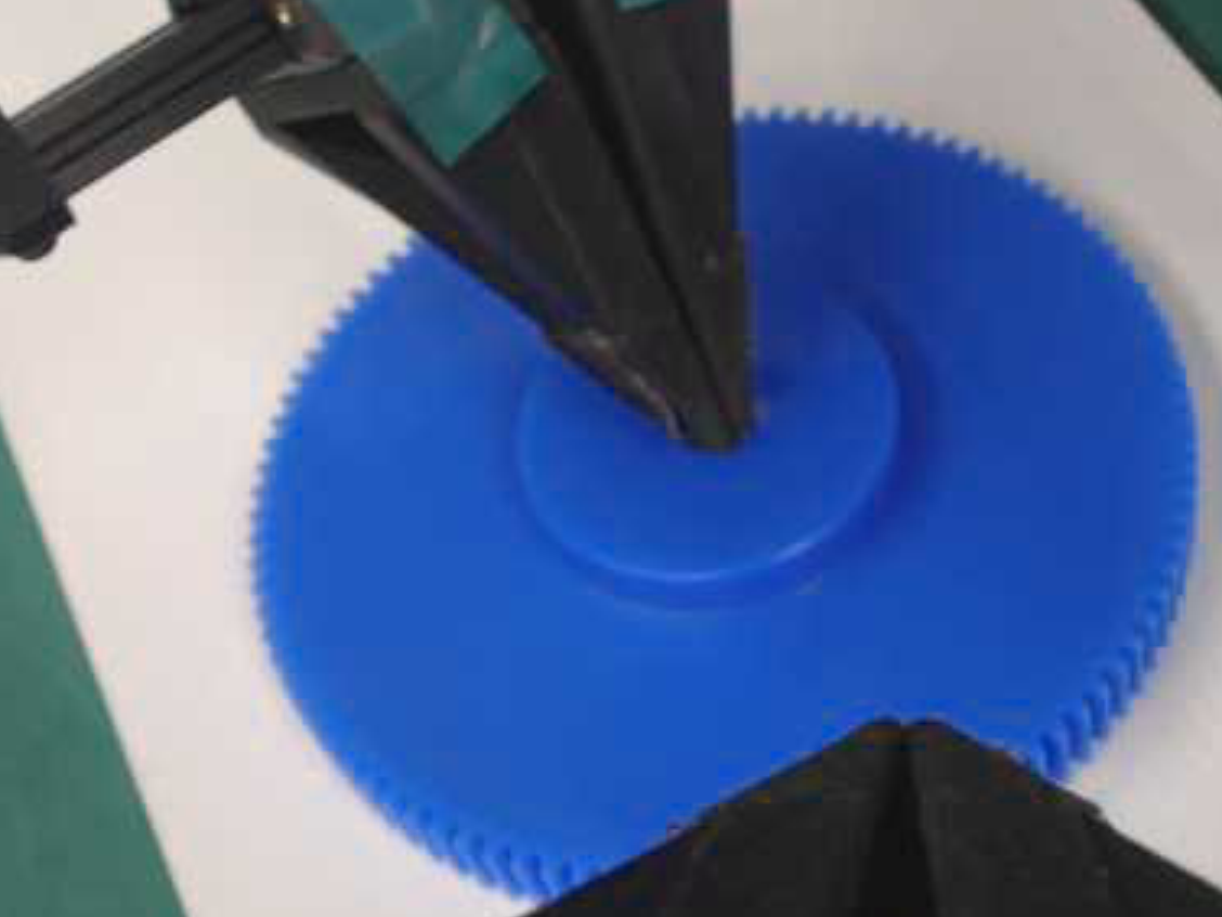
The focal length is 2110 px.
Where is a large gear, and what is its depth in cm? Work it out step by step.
Pixel: (554, 625)
Edge pixels: (257, 600), (1183, 380)
Size in the image = √((1183 − 257)² + (600 − 380)²) = 952 px
Physical size ≈ 14.8 cm
Distance from the camera = focal length × physical size ÷ size in the image = 2110 × 14.8 ÷ 952 = 32.8 cm
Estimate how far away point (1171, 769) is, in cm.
32.6
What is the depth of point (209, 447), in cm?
38.0
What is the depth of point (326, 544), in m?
0.329
